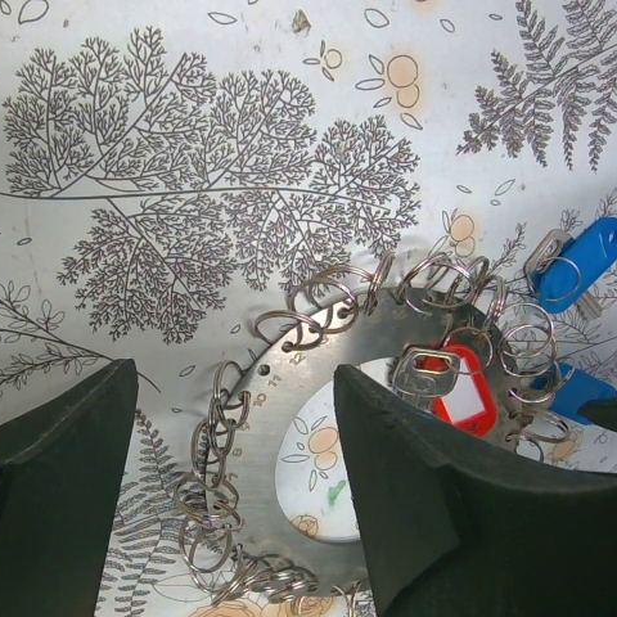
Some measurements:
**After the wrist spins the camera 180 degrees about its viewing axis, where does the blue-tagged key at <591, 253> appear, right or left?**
left

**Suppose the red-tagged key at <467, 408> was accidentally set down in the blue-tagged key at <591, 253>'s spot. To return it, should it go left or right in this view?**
left

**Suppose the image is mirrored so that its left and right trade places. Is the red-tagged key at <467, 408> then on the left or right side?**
left

